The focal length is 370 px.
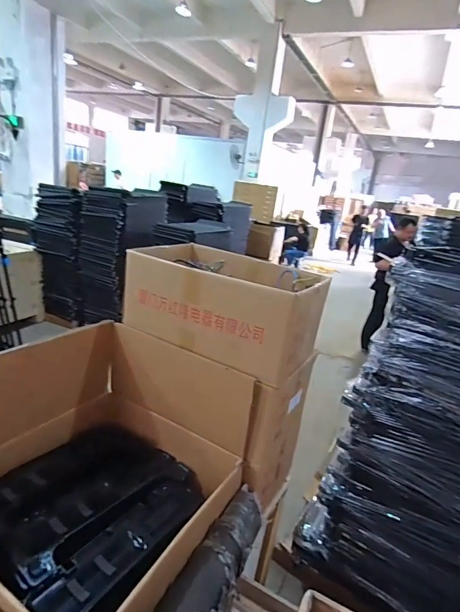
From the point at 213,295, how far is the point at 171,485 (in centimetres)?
54.7

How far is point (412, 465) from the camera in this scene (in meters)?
1.34

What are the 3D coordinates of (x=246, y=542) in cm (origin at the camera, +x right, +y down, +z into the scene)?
(4.1, 57.8, 91.0)

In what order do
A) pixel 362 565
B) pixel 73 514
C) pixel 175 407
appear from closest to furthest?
pixel 73 514, pixel 175 407, pixel 362 565

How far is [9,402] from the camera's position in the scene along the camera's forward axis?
3.199 ft

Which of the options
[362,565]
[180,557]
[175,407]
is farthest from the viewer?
[362,565]

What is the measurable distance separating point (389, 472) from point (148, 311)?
107.1cm

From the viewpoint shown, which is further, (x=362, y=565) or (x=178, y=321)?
(x=362, y=565)

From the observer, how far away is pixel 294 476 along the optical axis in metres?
2.14

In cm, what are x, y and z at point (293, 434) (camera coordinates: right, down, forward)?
(21.1, 42.2, 123.1)

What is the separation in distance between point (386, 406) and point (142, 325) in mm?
889

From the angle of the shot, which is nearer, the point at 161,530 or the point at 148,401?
the point at 161,530

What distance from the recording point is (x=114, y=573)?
0.84 metres

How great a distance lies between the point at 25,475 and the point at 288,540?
1.31 metres

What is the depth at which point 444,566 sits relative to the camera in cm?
136.9

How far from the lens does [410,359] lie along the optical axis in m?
1.29

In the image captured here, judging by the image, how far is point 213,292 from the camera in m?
1.00

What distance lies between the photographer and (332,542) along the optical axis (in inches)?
59.82

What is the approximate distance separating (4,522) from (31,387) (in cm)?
32.6

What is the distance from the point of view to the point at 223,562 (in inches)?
33.04

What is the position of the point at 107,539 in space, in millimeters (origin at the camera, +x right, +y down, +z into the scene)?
(-291, 555, 887)

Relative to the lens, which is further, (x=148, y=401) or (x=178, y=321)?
(x=148, y=401)

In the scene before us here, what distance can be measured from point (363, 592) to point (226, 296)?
1.44 metres
